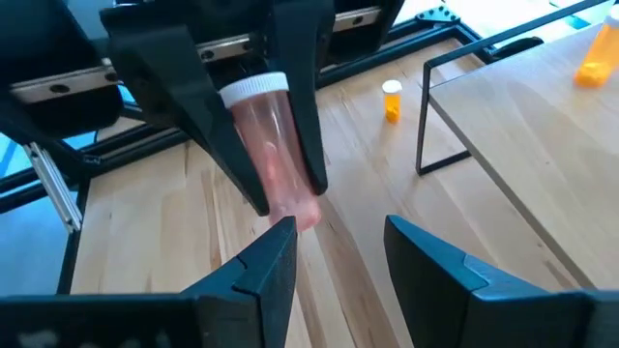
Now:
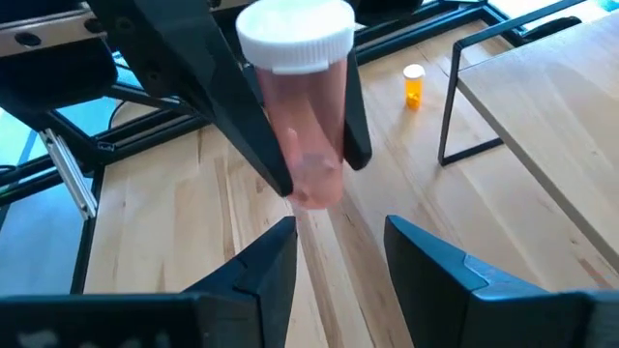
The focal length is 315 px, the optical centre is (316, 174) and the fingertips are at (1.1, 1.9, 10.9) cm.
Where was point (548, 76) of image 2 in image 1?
[510, 94]
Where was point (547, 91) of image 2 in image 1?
[509, 107]
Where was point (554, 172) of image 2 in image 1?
[514, 181]
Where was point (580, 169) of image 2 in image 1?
[537, 178]
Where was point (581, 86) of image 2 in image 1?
[537, 103]
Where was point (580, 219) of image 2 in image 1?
[537, 224]
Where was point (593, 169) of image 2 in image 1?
[546, 177]
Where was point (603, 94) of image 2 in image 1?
[555, 110]
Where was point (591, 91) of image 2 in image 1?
[545, 108]
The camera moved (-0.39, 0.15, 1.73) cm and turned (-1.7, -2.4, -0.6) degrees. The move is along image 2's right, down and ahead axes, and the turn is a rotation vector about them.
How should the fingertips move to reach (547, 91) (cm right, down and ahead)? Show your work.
In image 1: (509, 107)
Lens distortion: small, but the shift is too small to rely on once the turn is undone
Depth ≈ 25.3 cm
Right of the camera ≈ 18.9 cm
Down from the camera ≈ -6.8 cm
From the fingertips = (right, down, depth) - fingertips = (18.9, -6.8, 25.3) - (1.1, 1.9, 10.9) = (17.8, -8.7, 14.4) cm
Between the fingers? no
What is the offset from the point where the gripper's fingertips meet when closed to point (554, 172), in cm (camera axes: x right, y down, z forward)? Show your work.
In image 1: (514, 181)
Lens distortion: small, but the shift is too small to rely on once the turn is undone
Depth ≈ 21.6 cm
Right of the camera ≈ 16.6 cm
Down from the camera ≈ -0.1 cm
From the fingertips = (right, down, depth) - fingertips = (16.6, -0.1, 21.6) - (1.1, 1.9, 10.9) = (15.5, -2.0, 10.7) cm
Between the fingers? no
